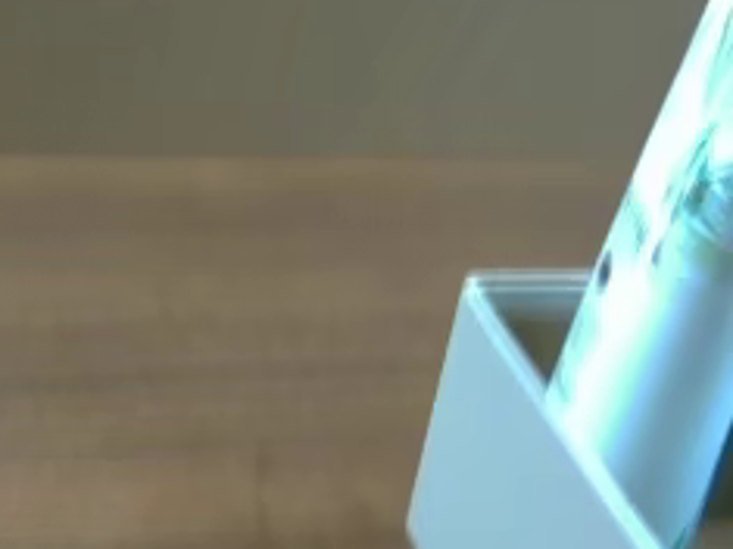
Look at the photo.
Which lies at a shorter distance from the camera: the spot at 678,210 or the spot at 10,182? The spot at 678,210
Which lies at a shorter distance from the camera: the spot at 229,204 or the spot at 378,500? The spot at 378,500
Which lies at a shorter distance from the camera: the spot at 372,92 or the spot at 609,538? The spot at 609,538
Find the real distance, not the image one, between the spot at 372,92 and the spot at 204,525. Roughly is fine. Roughly 353mm
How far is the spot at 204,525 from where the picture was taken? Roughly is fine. Roughly 347mm
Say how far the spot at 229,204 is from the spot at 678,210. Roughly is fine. Roughly 356mm
